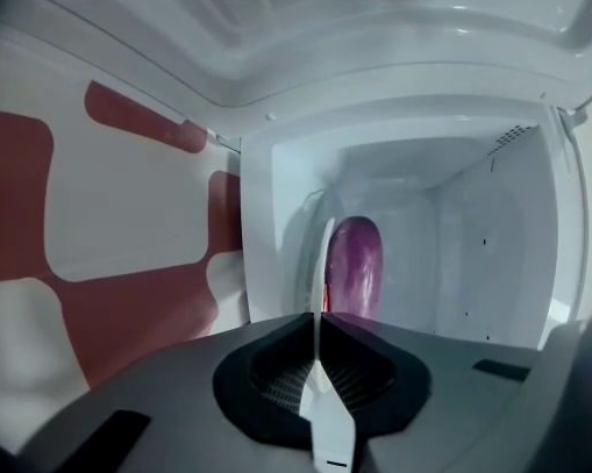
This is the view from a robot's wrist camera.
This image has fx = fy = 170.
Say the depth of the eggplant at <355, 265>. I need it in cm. approx. 13.4cm
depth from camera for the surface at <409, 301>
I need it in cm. approx. 28.8cm
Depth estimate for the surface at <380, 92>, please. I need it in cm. approx. 6.3cm
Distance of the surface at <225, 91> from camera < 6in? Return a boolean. true
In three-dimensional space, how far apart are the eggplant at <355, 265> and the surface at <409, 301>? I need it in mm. approx. 252mm
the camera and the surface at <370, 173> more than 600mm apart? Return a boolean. false
